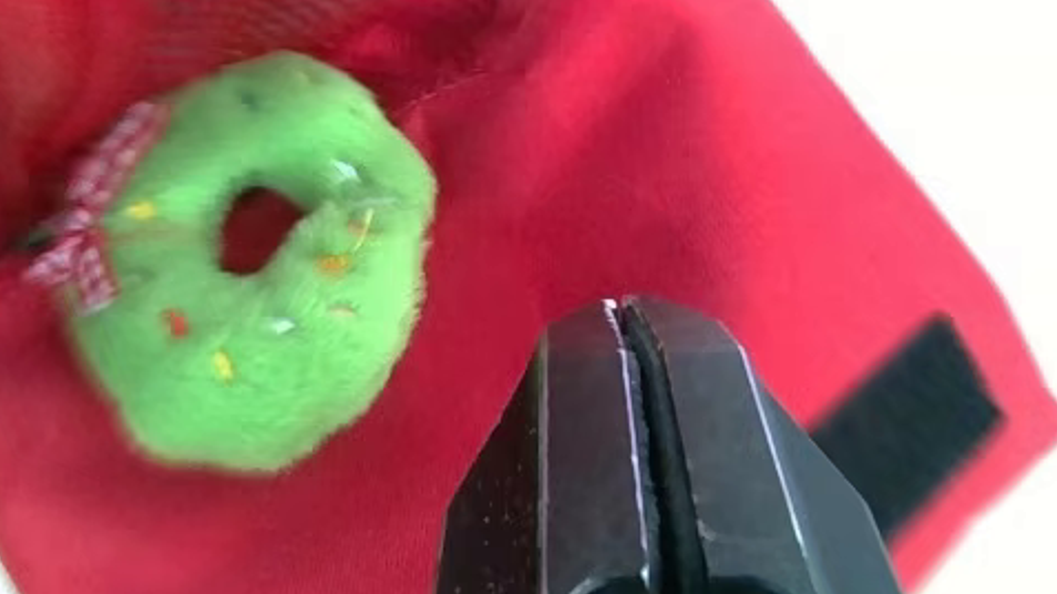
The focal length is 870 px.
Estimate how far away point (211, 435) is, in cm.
11.9
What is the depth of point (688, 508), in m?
0.061
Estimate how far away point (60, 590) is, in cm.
11.5
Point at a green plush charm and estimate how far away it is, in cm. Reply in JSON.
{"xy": [227, 369], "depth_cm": 11.9}
